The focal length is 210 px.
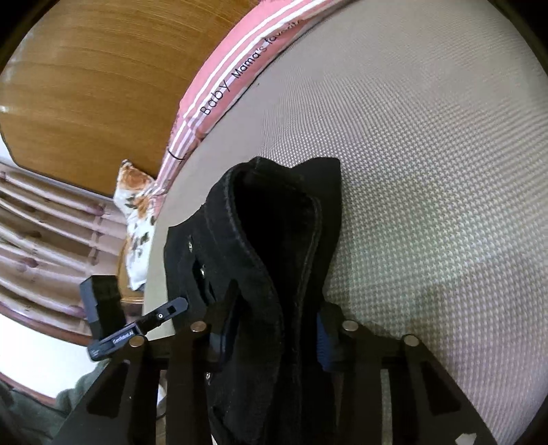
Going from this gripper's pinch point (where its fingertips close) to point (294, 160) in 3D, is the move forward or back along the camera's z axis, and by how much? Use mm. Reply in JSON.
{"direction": "forward", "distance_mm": 45}

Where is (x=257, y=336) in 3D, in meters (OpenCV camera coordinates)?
(-0.007, 0.049, 0.092)

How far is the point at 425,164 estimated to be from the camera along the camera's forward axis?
86 mm

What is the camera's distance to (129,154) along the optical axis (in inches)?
28.85

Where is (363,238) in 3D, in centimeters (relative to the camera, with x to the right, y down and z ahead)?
(5.0, 0.3, 10.8)

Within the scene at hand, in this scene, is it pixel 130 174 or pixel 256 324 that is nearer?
pixel 256 324

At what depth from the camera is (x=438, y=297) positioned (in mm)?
69

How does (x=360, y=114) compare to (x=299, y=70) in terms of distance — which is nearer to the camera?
(x=360, y=114)

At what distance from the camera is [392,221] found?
9.7 cm

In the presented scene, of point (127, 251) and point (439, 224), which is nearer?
point (439, 224)

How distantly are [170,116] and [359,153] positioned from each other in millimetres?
713

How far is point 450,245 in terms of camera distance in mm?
70

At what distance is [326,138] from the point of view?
15.0 centimetres

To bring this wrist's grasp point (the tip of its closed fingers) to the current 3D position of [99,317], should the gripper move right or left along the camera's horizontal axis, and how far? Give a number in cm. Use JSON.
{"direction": "left", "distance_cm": 22.0}

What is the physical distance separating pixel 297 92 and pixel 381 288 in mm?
219

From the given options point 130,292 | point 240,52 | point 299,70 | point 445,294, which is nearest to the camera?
point 445,294

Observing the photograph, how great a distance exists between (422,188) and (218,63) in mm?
410

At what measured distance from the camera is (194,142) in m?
0.480

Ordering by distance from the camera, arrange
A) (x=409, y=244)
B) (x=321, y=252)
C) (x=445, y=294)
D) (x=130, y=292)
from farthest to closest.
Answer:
(x=130, y=292), (x=321, y=252), (x=409, y=244), (x=445, y=294)

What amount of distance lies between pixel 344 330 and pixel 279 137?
0.620 feet

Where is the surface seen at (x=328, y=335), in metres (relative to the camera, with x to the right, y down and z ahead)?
(0.022, 0.041, 0.075)

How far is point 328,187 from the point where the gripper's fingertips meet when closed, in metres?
0.074

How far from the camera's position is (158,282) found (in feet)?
1.651

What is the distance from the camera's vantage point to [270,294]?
9.1 cm

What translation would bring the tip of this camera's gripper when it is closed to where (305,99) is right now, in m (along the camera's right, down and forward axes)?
(0.033, -0.176, 0.058)

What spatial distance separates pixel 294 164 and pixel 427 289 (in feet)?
0.460

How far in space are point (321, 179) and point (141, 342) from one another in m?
0.137
